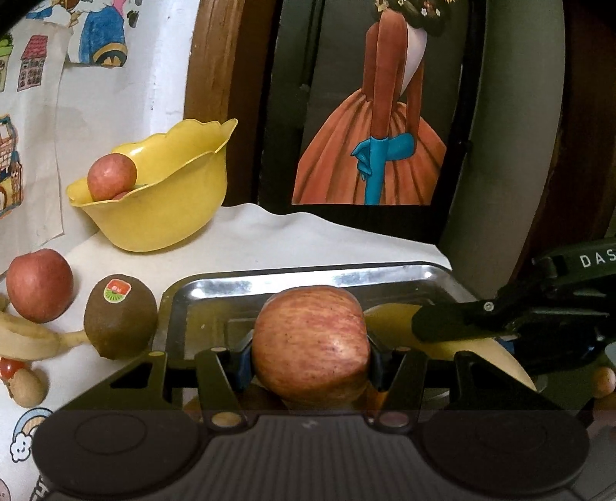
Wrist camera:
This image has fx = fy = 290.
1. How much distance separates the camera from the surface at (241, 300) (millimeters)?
252 mm
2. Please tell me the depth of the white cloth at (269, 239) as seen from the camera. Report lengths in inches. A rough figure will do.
15 in
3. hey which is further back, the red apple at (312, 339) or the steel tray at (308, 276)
the steel tray
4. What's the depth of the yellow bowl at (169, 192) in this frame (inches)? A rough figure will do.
9 in
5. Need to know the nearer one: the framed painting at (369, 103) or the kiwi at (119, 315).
the kiwi
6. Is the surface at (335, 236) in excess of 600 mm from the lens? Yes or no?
no
